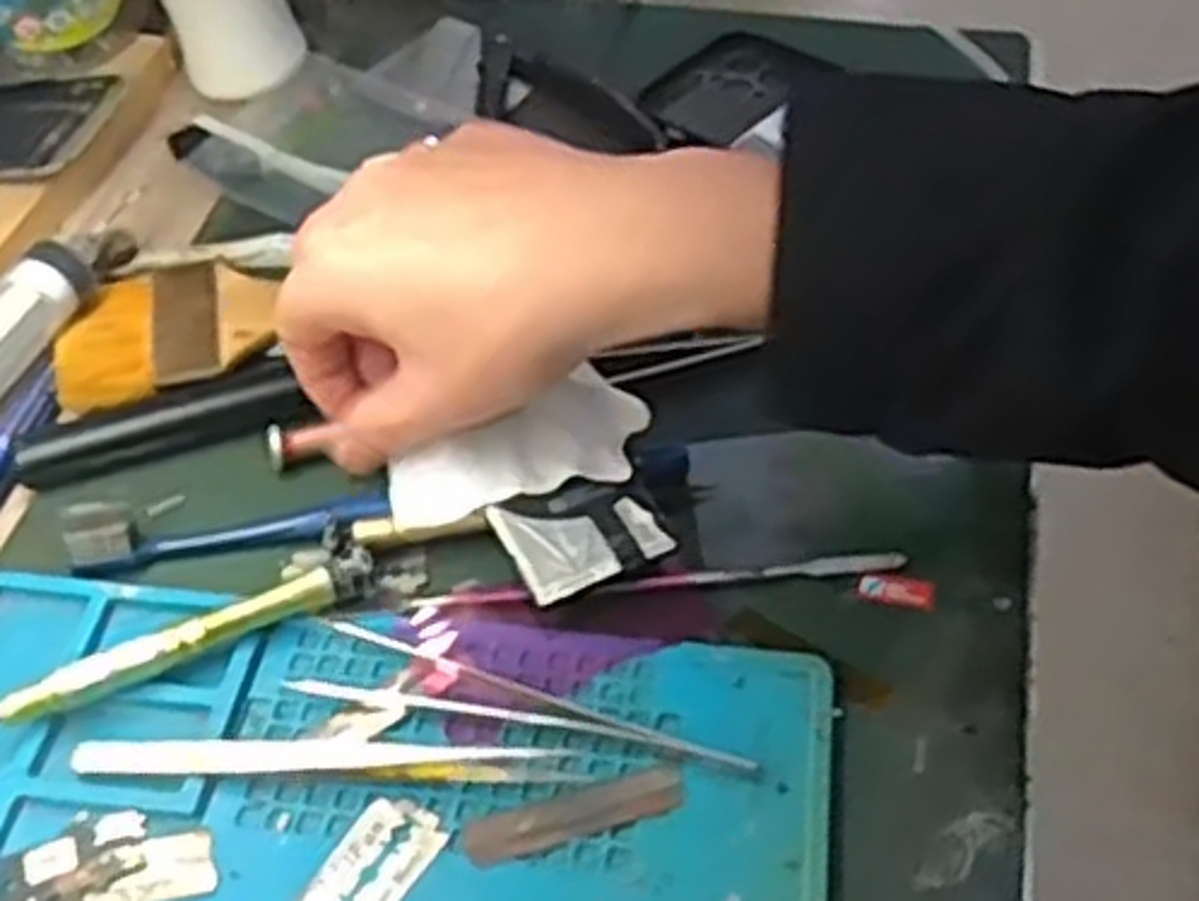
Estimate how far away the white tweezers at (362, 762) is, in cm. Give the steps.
Opposite edges: (68, 765), (587, 775)
Actual size across the line of sight: about 13.4 cm
Size in pixels = sqrt((587 - 68)^2 + (775 - 765)^2) = 519 px
Focal length: about 1440 px
Depth = focal length * actual size / size in pixels = 1440 * 13.4 / 519 = 37.2 cm
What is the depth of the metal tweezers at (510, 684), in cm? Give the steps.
Opposite edges: (318, 619), (758, 770)
Actual size across the line of sight: about 12.3 cm
Size in pixels = sqrt((758 - 318)^2 + (770 - 619)^2) = 465 px
Depth = focal length * actual size / size in pixels = 1440 * 12.3 / 465 = 38.1 cm
